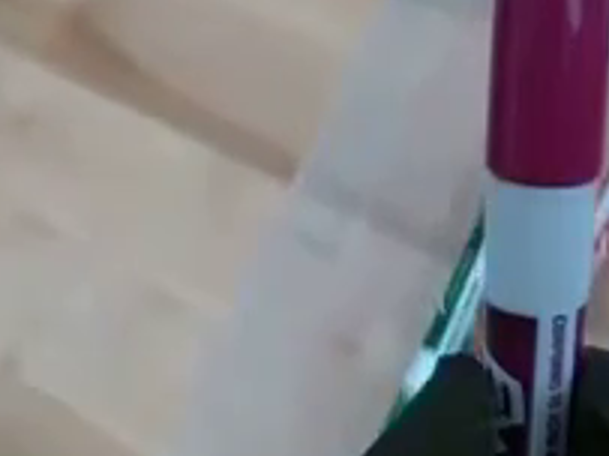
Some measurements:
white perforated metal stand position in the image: no white perforated metal stand in view
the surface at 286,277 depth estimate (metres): 0.27
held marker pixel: 550,16
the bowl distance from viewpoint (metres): no bowl visible
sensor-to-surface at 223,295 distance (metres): 0.28
